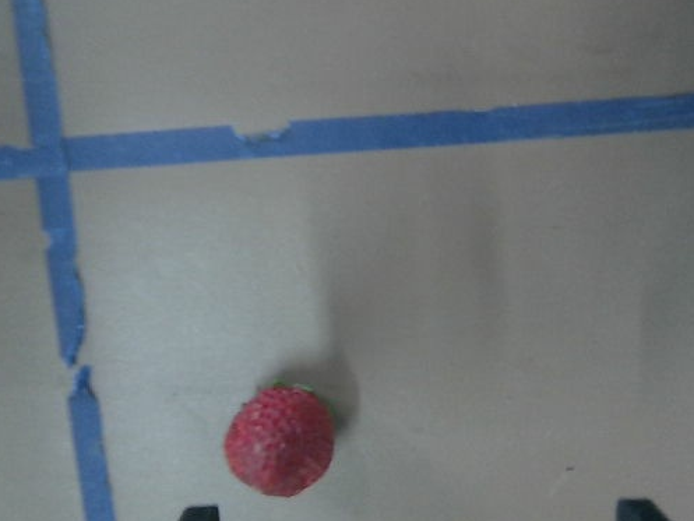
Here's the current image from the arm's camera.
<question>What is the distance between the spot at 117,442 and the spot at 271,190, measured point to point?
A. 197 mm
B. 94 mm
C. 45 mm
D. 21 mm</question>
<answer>B</answer>
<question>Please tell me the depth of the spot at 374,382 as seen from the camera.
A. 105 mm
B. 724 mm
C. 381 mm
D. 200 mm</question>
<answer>D</answer>
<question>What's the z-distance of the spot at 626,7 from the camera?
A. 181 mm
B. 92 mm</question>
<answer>A</answer>
